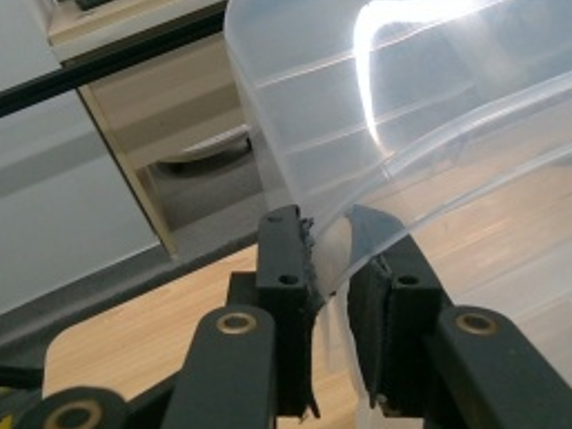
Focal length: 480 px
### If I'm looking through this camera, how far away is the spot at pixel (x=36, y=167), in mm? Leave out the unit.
1279

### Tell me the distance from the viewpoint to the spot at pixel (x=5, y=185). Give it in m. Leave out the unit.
1.269

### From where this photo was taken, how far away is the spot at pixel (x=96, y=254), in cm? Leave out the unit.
145.8

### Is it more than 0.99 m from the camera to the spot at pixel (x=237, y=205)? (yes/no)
Yes.

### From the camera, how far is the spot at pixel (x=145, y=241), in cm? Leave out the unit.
149.7

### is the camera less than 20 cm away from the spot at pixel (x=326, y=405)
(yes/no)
No.

